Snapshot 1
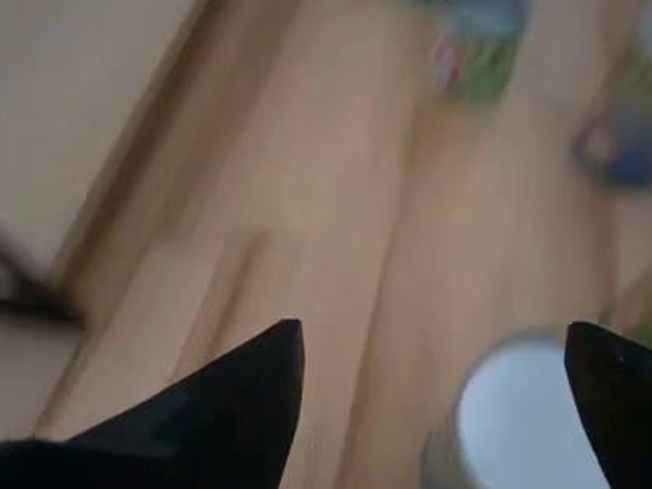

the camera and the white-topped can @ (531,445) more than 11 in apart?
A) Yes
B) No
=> B
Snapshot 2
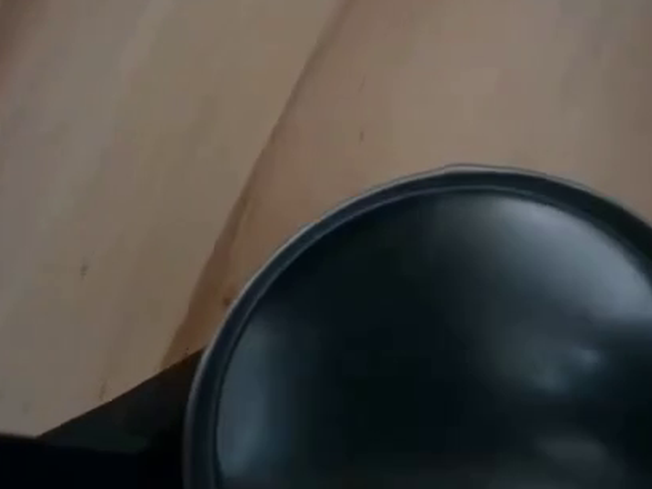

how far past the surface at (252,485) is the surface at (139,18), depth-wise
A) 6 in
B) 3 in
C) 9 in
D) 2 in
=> B
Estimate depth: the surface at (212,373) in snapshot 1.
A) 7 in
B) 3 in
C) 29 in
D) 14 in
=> B
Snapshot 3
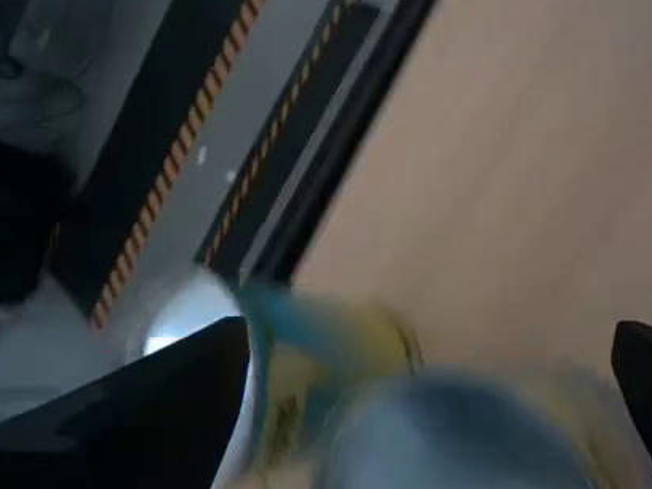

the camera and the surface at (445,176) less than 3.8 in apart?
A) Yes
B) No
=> B
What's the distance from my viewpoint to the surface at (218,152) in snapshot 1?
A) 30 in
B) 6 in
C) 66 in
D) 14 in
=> D
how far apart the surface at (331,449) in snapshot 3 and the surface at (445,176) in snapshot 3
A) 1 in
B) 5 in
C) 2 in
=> B
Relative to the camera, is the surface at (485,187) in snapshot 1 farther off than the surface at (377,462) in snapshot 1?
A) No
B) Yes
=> B
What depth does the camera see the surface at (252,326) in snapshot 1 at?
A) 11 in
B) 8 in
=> A
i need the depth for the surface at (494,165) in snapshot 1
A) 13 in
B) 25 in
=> A
